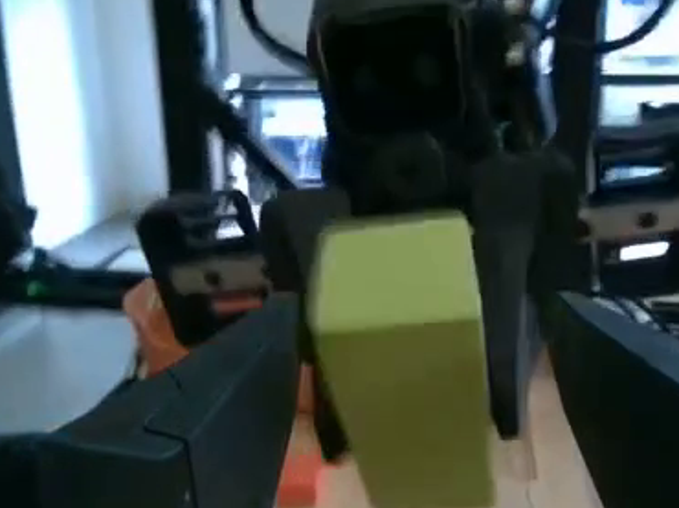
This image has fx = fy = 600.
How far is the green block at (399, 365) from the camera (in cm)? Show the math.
True span ≈ 3.0 cm
Edges: (319, 373), (485, 358)
Apparent span = √((485 - 319)² + (373 - 358)²) = 167 px
Distance = focal length · true span / apparent span = 600 · 3.0 / 167 = 10.8 cm
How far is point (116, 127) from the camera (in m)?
3.271
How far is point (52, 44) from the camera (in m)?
2.829
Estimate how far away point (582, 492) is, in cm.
38.0
